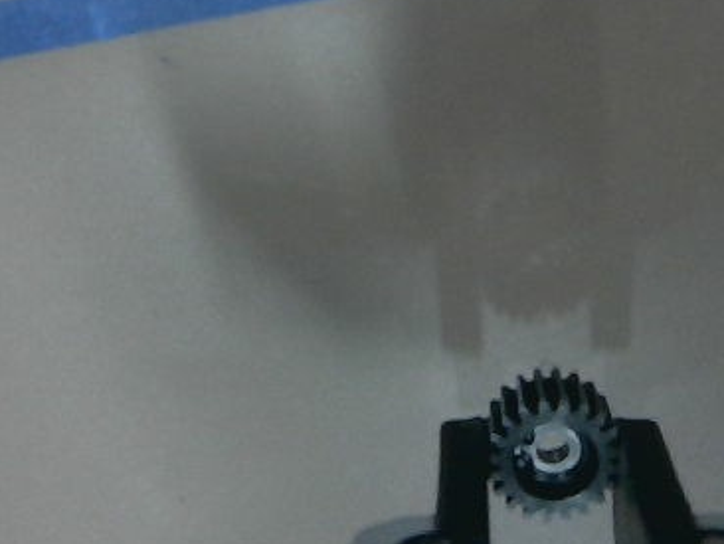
**Is the bearing gear seen at x=552, y=455 less than 3cm from the gripper's fingertips?**
Yes

